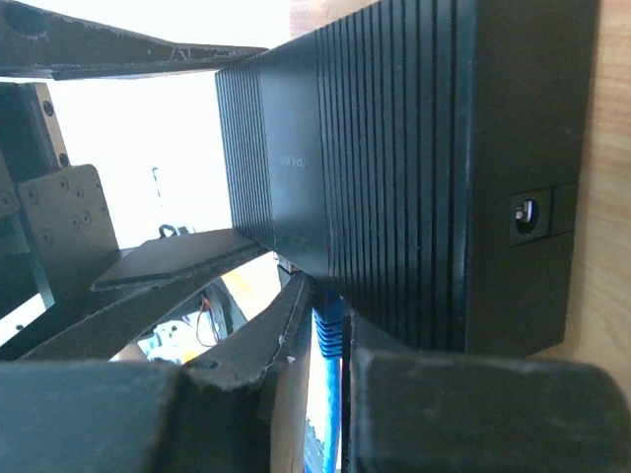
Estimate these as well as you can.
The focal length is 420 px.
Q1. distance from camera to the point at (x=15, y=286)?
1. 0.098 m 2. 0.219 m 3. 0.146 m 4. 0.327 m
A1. 3. 0.146 m

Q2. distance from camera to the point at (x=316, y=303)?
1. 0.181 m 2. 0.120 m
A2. 2. 0.120 m

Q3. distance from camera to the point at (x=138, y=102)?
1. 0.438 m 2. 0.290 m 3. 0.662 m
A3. 3. 0.662 m

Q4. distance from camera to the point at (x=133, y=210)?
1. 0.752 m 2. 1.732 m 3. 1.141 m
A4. 1. 0.752 m

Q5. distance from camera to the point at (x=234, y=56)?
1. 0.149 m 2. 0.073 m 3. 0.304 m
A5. 1. 0.149 m

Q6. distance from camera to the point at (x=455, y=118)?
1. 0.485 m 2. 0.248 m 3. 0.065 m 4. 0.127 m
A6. 3. 0.065 m

